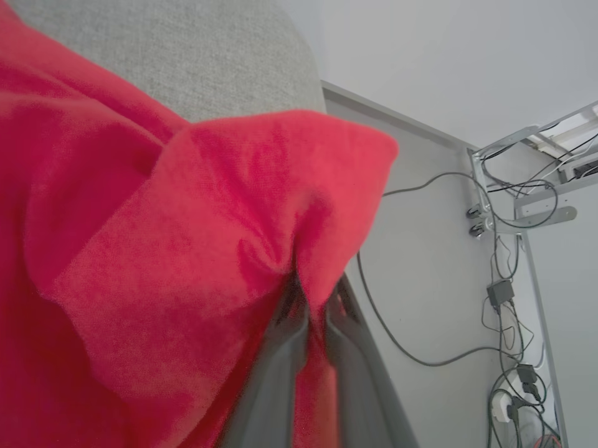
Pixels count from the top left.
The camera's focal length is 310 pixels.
(1) Looking at this photo, is pixel 53,31 or pixel 225,38 farther from where the picture was taken?
Solution: pixel 225,38
(2) For this image, determine the depth of pixel 197,80. Report lengths in cm.
Solution: 21.6
(3) What's nearer the camera in this picture, pixel 222,82 or pixel 113,43?
Solution: pixel 113,43
(4) What's the depth of pixel 158,23 in this frame, in cm?
Solution: 21.2
(5) In the actual world, pixel 113,43 is how far from pixel 222,82, in cm?
Solution: 7.0
(6) Let me know the depth of pixel 98,23. Report lengths in cm.
Solution: 18.8
